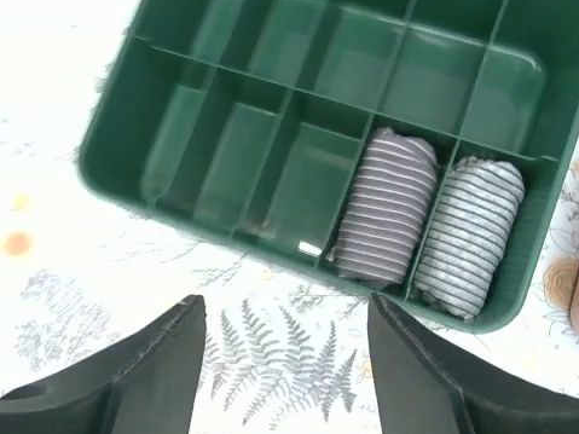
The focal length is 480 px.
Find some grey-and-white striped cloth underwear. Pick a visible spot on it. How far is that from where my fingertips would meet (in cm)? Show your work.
Where the fingertips would meet: at (286, 304), depth ≈ 14.9 cm
Grey-and-white striped cloth underwear: at (395, 178), depth ≈ 31.6 cm
Ahead = object depth - fingertip depth = 31.6 - 14.9 = 16.7 cm
Right of the fingertips ≈ 7.1 cm
Down from the fingertips ≈ -6.2 cm
Total distance = √(ahead² + right² + down²) = √(16.7² + 7.1² + (-6.2)²) = 19.2 cm
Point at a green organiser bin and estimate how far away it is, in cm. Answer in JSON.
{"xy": [264, 62], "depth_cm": 40.3}
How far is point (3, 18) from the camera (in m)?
0.447
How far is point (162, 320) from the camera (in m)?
0.115
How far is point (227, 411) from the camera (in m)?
0.376
